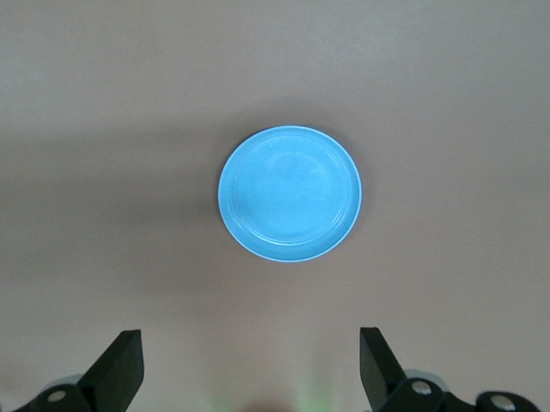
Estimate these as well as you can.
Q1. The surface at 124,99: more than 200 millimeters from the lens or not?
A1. Yes.

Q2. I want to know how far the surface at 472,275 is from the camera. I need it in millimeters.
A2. 571 millimeters.

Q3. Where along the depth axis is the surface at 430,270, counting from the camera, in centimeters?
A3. 56.8 centimeters.

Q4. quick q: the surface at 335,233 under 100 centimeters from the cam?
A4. Yes.

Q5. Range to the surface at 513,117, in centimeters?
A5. 49.1 centimeters.

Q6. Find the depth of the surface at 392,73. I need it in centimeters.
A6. 47.4 centimeters.

